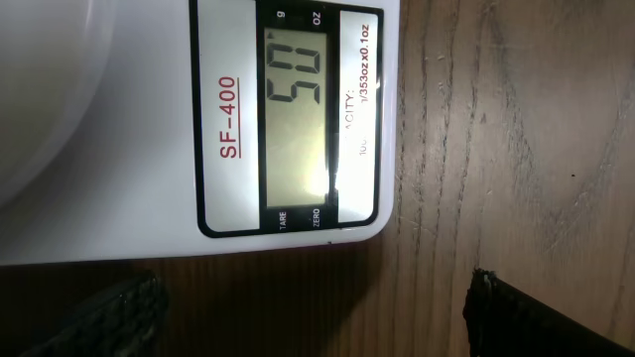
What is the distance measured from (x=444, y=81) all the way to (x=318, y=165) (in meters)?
0.061

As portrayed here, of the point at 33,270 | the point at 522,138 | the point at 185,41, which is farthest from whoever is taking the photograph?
the point at 522,138

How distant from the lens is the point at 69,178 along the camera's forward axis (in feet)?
0.272

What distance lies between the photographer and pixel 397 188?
124mm

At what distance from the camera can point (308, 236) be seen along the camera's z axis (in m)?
0.101

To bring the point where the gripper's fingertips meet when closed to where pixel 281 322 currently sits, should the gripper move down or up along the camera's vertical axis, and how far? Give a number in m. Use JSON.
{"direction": "down", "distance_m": 0.022}

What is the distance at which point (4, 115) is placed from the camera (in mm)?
71

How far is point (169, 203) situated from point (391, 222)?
0.260 ft

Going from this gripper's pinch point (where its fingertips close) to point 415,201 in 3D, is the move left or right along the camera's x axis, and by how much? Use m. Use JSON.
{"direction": "right", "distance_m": 0.038}

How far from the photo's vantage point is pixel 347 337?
0.422 feet

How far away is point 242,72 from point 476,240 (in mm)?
111

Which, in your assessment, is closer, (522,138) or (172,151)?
(172,151)

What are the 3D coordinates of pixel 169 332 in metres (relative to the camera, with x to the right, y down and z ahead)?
(-0.055, 0.056, 0.117)

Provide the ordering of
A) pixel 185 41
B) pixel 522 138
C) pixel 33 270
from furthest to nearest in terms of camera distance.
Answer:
pixel 522 138 > pixel 33 270 > pixel 185 41

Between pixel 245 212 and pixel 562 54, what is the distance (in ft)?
0.452

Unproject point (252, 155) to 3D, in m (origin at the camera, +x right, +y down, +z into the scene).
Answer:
(-0.019, -0.007, 0.093)

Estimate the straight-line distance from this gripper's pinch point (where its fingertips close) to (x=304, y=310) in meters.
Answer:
0.034

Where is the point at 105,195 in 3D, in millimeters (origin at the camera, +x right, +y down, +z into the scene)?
(-57, 5, 85)

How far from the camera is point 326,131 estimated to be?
3.91 inches

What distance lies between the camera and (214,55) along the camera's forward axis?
3.44 inches

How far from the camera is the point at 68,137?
8.1cm

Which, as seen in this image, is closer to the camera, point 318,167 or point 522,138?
point 318,167

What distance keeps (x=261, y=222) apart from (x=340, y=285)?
1.89 inches

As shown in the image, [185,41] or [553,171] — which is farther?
[553,171]

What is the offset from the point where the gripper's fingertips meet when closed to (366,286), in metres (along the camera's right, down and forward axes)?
(0.020, 0.009, 0.032)

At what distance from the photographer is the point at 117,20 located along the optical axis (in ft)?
0.264

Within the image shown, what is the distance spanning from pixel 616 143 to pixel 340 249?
129 mm
